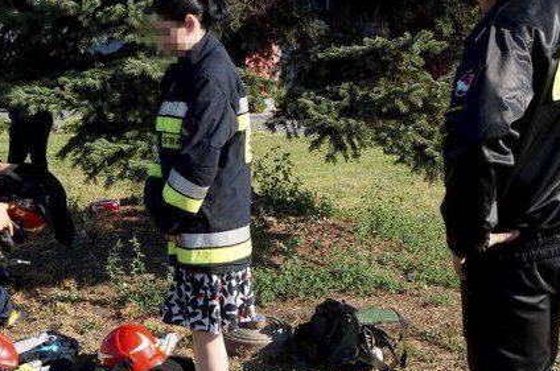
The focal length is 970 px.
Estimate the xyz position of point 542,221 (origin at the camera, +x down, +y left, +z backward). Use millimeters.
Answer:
(109, -790, -2953)

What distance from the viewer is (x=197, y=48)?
4.10m

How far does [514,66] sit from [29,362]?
358cm

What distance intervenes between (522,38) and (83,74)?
407 centimetres

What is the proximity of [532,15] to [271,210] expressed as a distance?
5779mm

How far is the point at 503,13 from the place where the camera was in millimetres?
2904

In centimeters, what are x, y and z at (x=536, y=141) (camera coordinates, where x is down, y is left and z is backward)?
(-13, -77, -295)

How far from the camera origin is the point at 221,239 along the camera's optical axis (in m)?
4.17

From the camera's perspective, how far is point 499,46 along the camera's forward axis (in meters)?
2.82

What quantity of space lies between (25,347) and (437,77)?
3.63 metres

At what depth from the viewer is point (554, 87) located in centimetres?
290

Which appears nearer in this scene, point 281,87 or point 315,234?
point 281,87

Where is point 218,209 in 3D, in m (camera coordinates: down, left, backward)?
(0.10, 0.26, -4.13)

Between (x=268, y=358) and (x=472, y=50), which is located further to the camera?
(x=268, y=358)

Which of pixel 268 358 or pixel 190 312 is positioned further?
pixel 268 358

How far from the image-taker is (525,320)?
297 centimetres

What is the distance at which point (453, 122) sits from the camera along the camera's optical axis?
2.86 meters

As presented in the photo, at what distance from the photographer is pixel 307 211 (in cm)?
877

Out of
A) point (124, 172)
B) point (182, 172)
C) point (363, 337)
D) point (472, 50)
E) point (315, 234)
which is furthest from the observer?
point (315, 234)

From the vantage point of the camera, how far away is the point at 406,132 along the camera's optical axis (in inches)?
255

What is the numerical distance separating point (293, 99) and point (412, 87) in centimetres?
85

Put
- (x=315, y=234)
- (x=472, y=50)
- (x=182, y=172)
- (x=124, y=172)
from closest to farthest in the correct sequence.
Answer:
(x=472, y=50) → (x=182, y=172) → (x=124, y=172) → (x=315, y=234)

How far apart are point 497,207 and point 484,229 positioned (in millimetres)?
98
